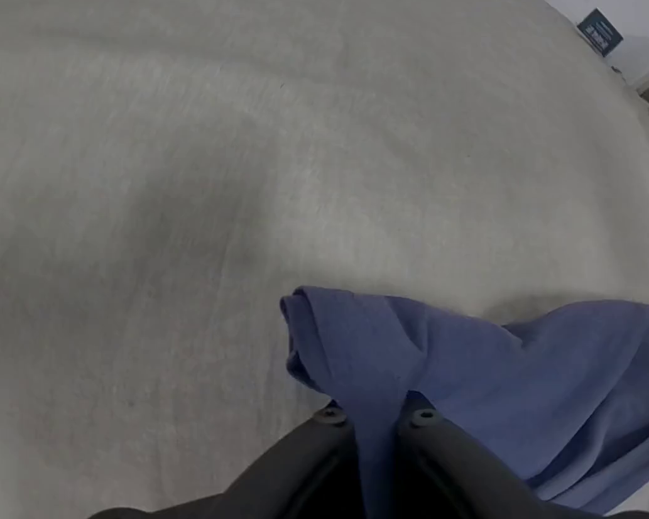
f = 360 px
Input: Pick the nearer of the surface at x=475, y=288 and the surface at x=199, y=84.
a) the surface at x=475, y=288
b) the surface at x=199, y=84
Output: b
Input: Give me the range from the camera to the surface at x=482, y=136.
a) 365 mm
b) 231 mm
Output: b
Input: Length of the straight line joining the surface at x=199, y=84 and the surface at x=134, y=115?
a) 36 mm
b) 69 mm
Output: a
Input: Depth estimate for the surface at x=163, y=413, please.
a) 107 mm
b) 60 mm
c) 335 mm
d) 189 mm
Output: a
Input: quick check: the surface at x=351, y=100 or the surface at x=134, y=115 closer to cam?
a) the surface at x=134, y=115
b) the surface at x=351, y=100
Output: a
Input: What distance separates the surface at x=204, y=220 from the camera?
a) 30 mm
b) 284 mm
c) 134 mm
d) 64 mm
Output: c
